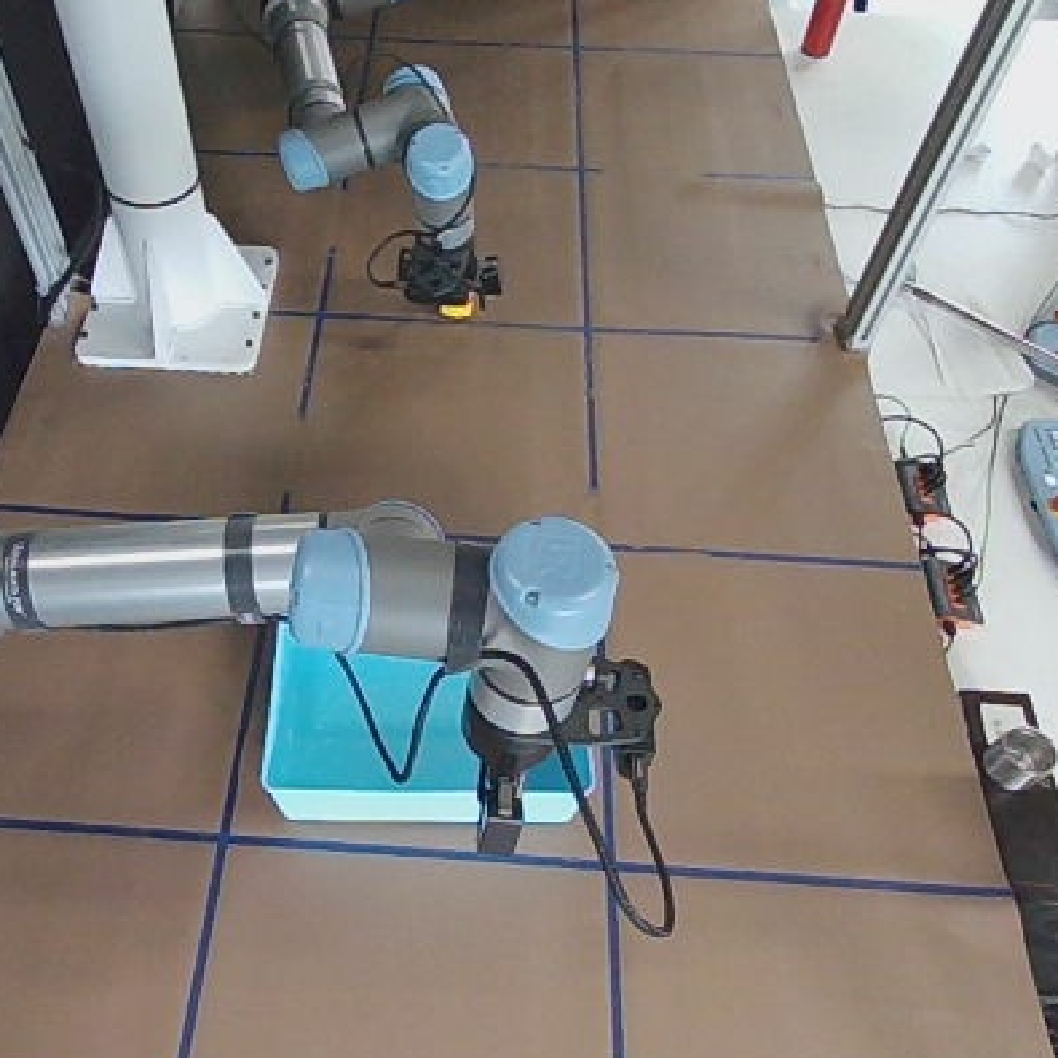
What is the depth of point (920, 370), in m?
1.564
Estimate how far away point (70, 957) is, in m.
0.956
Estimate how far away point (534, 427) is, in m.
1.351
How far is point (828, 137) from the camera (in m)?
1.932
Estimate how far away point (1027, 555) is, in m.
1.354
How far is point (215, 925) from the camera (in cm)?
97.6
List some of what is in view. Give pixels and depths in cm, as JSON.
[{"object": "small metal cup", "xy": [1019, 756], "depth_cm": 108.6}, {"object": "red cylinder bottle", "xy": [831, 1], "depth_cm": 203.0}]
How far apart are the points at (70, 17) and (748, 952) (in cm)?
121.5
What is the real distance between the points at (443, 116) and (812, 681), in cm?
80.8
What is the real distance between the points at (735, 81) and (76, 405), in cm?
136.7
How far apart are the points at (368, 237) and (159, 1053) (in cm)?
119.7
